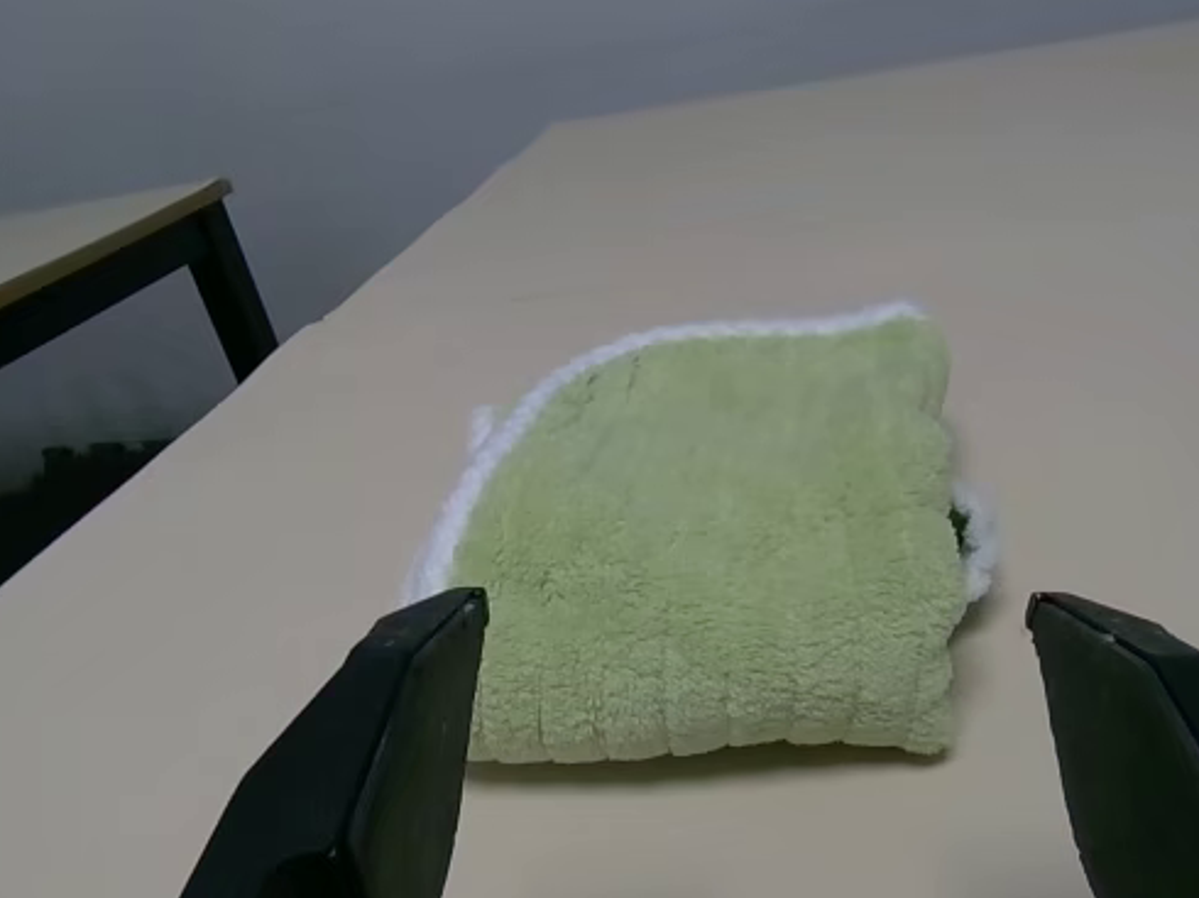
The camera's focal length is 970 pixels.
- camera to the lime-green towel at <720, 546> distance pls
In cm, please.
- 20.5 centimetres
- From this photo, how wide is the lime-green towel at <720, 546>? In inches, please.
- 5.2 inches
